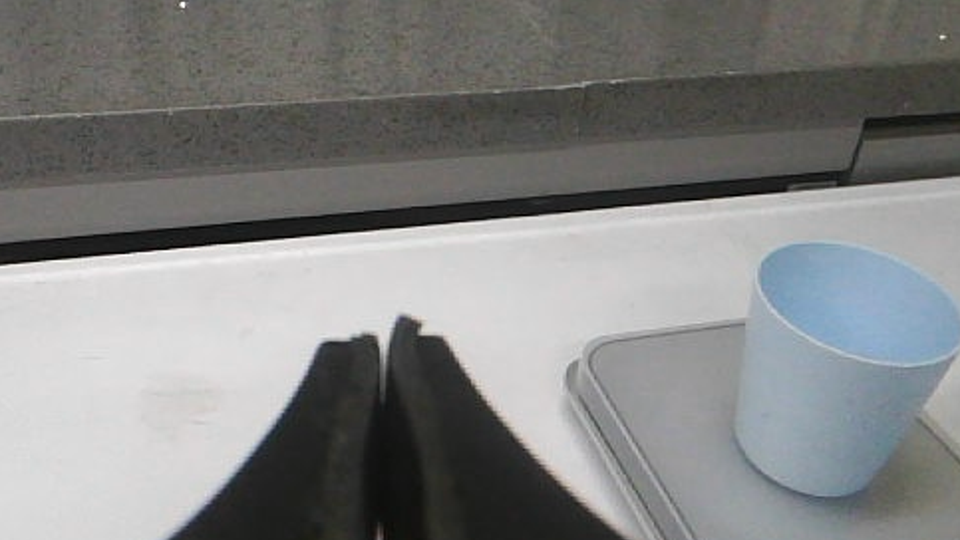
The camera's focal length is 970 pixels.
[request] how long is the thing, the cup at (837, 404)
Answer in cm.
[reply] around 10.1 centimetres
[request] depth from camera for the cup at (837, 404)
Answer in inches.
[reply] around 14.2 inches
